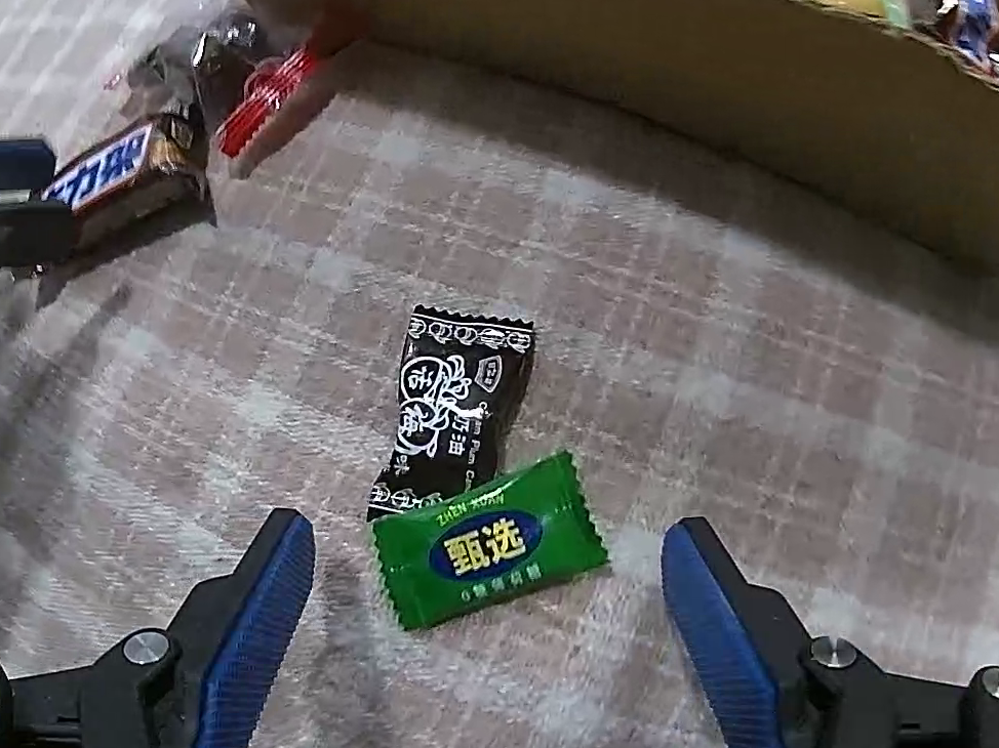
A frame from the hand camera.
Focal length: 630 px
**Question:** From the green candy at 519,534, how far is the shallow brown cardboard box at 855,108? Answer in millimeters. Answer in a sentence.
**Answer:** A straight line from the green candy at 519,534 to the shallow brown cardboard box at 855,108 would be 112 millimeters long.

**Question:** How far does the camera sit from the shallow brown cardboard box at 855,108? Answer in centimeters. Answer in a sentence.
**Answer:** The range from the camera to the shallow brown cardboard box at 855,108 is 10.6 centimeters.

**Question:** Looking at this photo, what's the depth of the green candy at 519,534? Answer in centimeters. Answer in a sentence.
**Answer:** The green candy at 519,534 has a depth from the camera of 12.3 centimeters.

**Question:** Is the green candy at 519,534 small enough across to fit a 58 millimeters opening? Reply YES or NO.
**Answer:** YES

